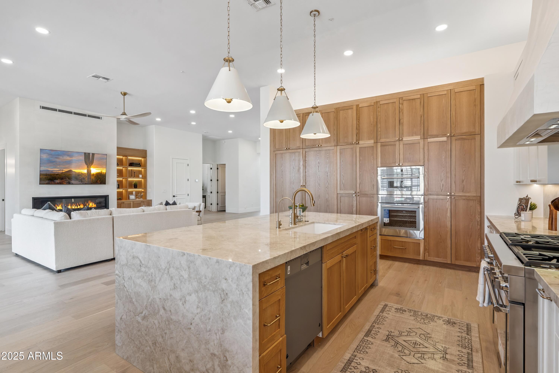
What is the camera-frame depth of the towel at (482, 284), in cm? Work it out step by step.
Opposite edges: (482, 260), (484, 306)
Actual size across the line of sight ≈ 41.2 cm
Size in pixels = √((484 - 482)² + (306 - 260)²) = 46 px
Focal length ≈ 280 px
Distance from the camera = focal length × actual size / size in pixels = 280 × 41.2 / 46 = 250.8 cm
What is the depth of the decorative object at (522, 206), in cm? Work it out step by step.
Opposite edges: (527, 195), (515, 217)
Actual size across the line of sight ≈ 34.8 cm
Size in pixels = √((527 - 515)² + (217 - 195)²) = 25 px
Distance from the camera = focal length × actual size / size in pixels = 280 × 34.8 / 25 = 389.8 cm
